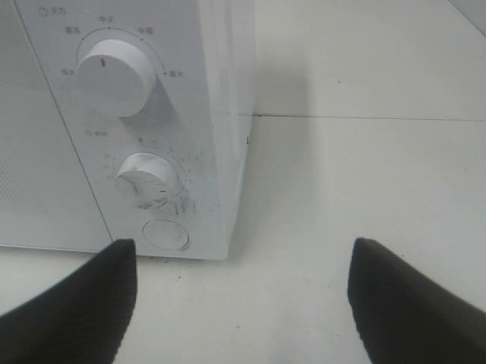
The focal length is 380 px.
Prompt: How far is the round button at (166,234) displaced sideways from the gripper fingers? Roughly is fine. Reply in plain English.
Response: The left/right gap between the gripper fingers and the round button at (166,234) measures 6 centimeters left.

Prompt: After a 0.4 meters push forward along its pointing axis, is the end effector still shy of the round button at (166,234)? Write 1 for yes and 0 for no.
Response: 0

